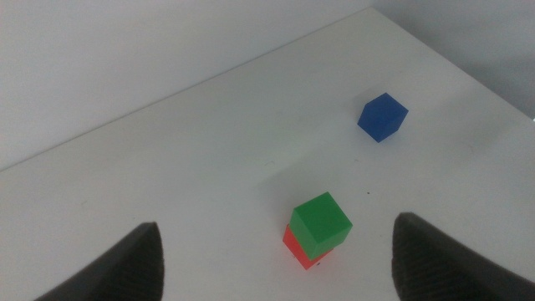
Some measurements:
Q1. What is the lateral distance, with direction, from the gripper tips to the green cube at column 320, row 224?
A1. Right by 2.2 in

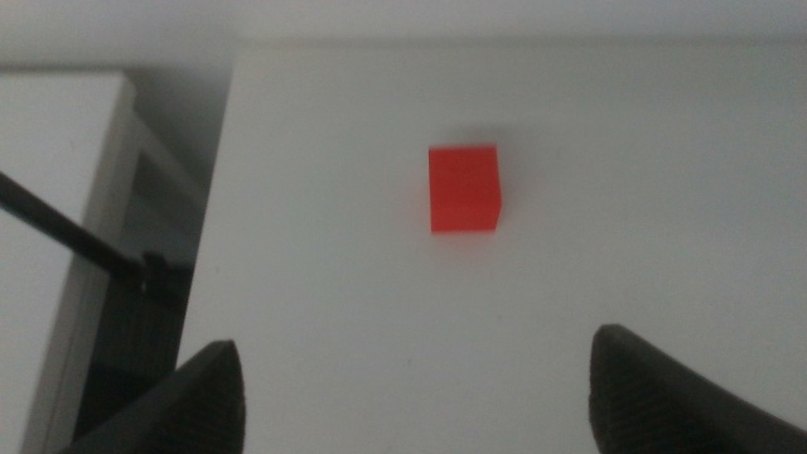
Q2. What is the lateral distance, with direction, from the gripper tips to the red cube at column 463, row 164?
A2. Right by 1.6 in

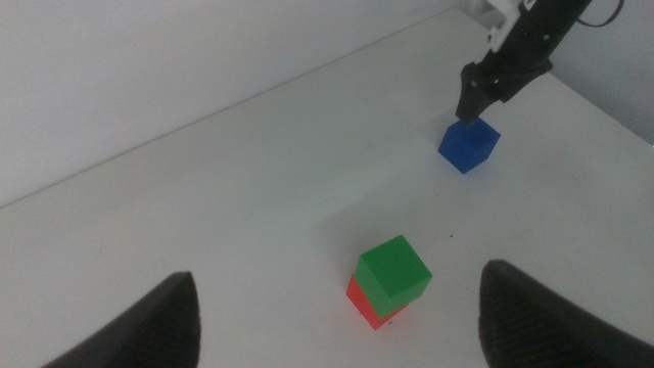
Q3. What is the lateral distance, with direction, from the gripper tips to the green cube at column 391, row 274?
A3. Right by 2.2 in

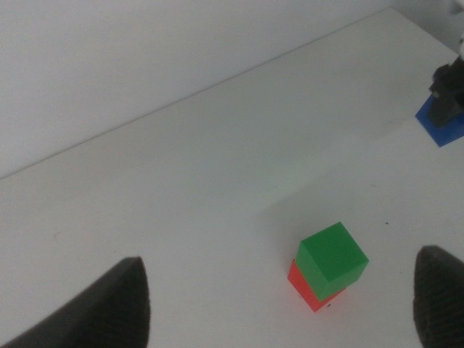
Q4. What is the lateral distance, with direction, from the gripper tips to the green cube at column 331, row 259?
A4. Right by 2.2 in

